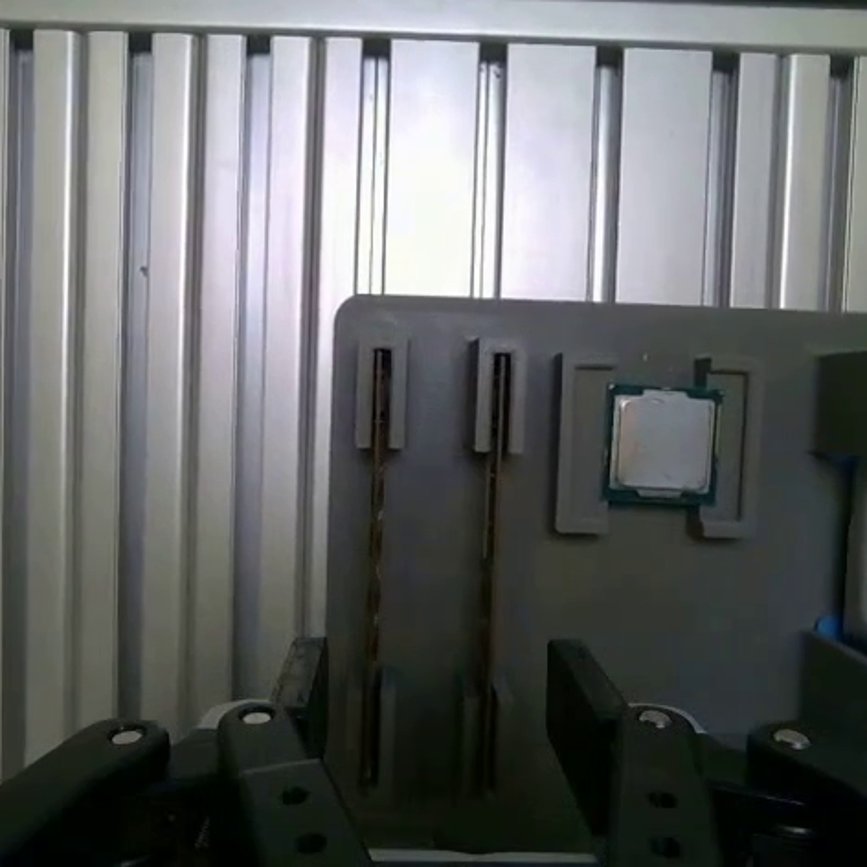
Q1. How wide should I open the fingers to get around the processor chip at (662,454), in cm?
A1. 3.3 centimetres

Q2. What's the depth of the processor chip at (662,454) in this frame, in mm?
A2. 227 millimetres

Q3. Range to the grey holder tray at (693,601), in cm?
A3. 24.0 centimetres

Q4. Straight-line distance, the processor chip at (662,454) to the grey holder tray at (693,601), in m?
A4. 0.053 metres

